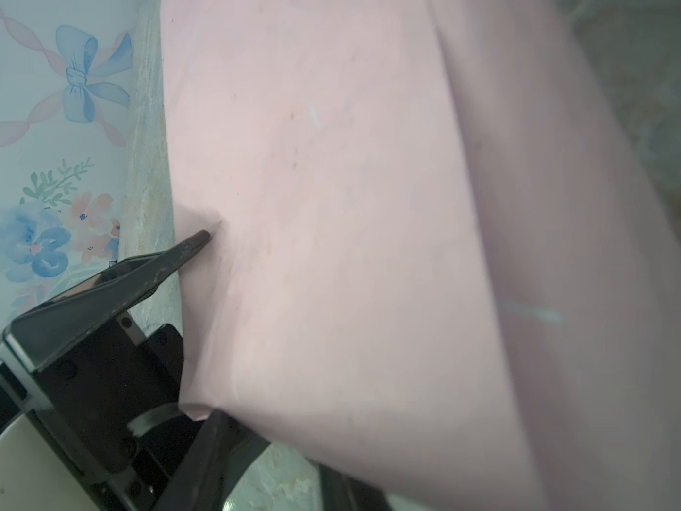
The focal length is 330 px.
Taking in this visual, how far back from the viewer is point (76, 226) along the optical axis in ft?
1.812

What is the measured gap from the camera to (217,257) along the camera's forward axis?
4.55 inches

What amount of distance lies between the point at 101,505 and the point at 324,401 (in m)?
0.132

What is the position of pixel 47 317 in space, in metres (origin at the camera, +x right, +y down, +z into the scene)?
(-0.108, 0.022, 0.103)

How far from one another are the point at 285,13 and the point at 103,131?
63.9cm

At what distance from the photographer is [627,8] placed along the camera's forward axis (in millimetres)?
105

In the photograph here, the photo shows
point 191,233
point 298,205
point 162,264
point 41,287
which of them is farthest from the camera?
point 41,287

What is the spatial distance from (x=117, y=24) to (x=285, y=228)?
0.666m

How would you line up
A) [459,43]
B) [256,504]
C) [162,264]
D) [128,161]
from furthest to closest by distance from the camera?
1. [128,161]
2. [256,504]
3. [162,264]
4. [459,43]

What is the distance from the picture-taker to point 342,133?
0.063 metres

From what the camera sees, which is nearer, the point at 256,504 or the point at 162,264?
the point at 162,264

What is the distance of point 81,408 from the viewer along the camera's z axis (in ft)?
0.379

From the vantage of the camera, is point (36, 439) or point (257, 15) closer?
point (257, 15)

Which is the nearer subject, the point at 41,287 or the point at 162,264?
the point at 162,264

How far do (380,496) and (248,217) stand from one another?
0.072 meters

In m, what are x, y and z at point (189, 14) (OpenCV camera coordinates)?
(-0.066, -0.099, 0.129)

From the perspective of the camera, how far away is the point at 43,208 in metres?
0.501

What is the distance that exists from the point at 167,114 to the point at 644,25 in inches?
6.71

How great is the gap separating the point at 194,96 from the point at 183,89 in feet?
0.046

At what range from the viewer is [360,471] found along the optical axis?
0.067 metres

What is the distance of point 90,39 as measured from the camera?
468 millimetres

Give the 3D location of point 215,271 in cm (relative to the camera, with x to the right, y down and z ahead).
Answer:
(-4.8, 0.6, 11.7)

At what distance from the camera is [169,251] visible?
0.109 m
